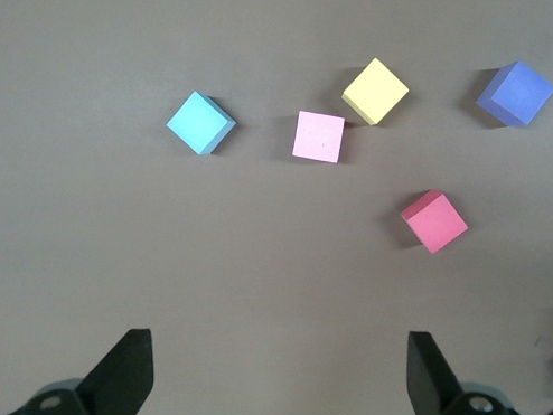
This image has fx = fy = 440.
How far to go forward till I'm level with the pink block near (319, 132)? (Unit: centimeters) Answer in a sentence.
Answer:
Along where the gripper points, the separation between its tips and the pink block near (319, 132) is 41.8 centimetres.
Which side would I find the pink block near (319, 132) on relative to my fingers, left or right? Answer in a sentence.
Answer:
Compared with the jaws, the pink block near (319, 132) is off to the right.
How should the TCP move vertically in its camera image, up or down, to point straight at the pink block near (319, 132)? Answer in a sentence.
Answer:
In this camera frame, the fingers aim at the pink block near (319, 132) once they move up.
